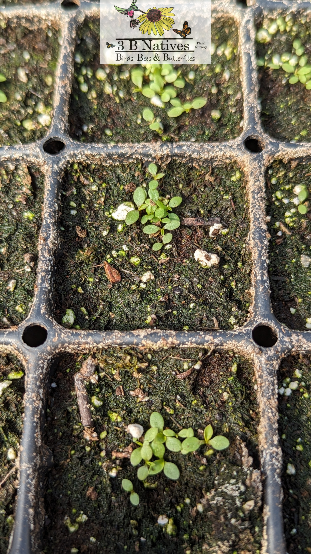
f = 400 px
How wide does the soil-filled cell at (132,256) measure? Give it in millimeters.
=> 40mm
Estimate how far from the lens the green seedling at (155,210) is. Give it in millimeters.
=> 84mm
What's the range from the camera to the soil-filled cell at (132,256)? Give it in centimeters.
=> 8.4cm
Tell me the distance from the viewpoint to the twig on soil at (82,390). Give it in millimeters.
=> 76mm
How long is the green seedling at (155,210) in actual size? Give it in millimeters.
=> 18mm
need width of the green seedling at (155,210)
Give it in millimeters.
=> 12mm
